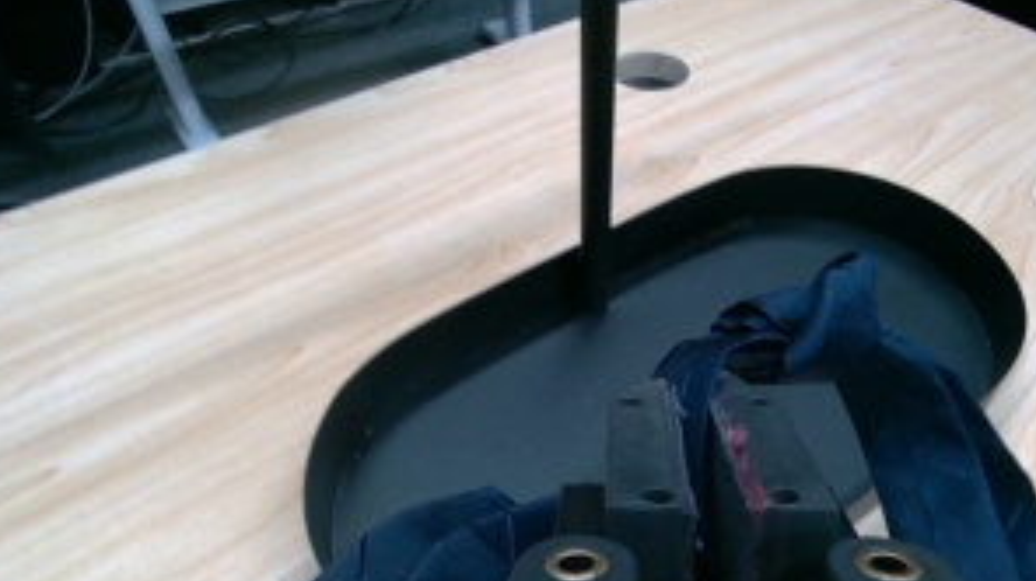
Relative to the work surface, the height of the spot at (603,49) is 5 inches.
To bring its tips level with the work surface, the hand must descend 6 inches.
